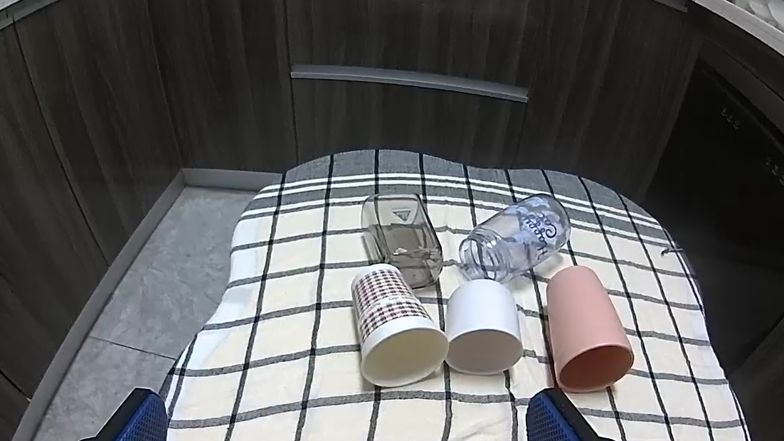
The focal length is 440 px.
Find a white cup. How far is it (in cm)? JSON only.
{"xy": [484, 327], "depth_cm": 33.5}
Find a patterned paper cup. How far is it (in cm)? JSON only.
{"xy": [395, 329], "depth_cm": 32.9}
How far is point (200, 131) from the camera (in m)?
1.204
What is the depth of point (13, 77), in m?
0.575
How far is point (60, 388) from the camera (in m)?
0.864
